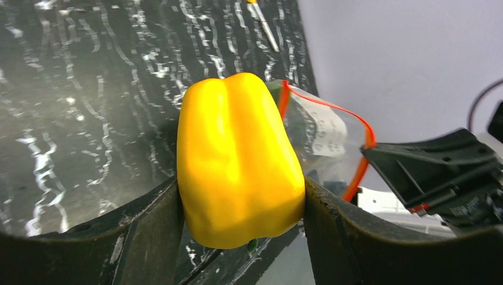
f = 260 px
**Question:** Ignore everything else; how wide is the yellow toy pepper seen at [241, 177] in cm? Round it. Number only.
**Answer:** 5

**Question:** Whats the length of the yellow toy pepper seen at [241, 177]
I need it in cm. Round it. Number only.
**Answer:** 8

